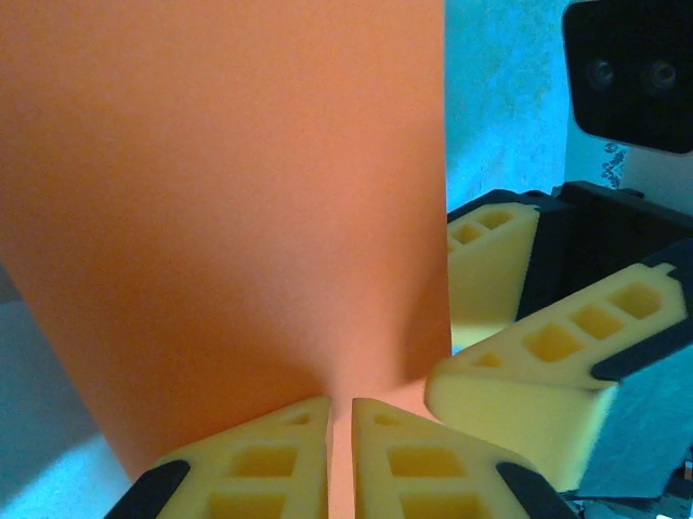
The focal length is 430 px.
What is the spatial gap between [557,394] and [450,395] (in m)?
0.023

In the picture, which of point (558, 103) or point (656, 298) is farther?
point (558, 103)

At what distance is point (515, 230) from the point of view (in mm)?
137

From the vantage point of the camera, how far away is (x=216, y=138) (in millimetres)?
64

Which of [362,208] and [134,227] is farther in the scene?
[362,208]

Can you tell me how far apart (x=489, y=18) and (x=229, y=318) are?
0.262 m

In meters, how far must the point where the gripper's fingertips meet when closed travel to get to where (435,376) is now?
0.024

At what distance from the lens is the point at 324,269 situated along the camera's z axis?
0.266 feet

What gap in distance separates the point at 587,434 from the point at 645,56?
9.8cm

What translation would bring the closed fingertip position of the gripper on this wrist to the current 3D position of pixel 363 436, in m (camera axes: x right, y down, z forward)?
(0.003, -0.004, -0.020)

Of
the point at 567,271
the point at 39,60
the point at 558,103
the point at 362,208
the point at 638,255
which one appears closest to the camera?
the point at 39,60

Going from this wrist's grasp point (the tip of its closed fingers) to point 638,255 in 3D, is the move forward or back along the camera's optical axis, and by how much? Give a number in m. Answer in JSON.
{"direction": "forward", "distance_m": 0.033}

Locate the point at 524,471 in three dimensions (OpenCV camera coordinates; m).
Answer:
(0.027, 0.031, 0.062)

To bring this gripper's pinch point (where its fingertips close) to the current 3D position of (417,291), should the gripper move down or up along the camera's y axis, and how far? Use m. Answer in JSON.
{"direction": "up", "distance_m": 0.027}

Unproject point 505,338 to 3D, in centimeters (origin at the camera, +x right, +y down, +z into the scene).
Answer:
(4.0, 1.8, 10.2)

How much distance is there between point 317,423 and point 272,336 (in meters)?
0.018

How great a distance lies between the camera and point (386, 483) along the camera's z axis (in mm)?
59

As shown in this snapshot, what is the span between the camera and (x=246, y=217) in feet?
0.228

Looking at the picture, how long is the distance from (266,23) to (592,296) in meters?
0.094

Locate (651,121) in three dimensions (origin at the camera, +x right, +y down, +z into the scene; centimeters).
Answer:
(8.8, -4.0, 11.9)

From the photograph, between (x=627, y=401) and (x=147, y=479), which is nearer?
(x=147, y=479)

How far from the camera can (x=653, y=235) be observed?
122 millimetres

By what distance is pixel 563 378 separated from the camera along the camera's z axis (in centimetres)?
8.8

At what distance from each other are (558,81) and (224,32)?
0.471m

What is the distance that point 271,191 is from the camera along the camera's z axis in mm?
71

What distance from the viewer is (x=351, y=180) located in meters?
0.079

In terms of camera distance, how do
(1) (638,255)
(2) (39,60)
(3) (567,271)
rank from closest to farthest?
(2) (39,60), (1) (638,255), (3) (567,271)
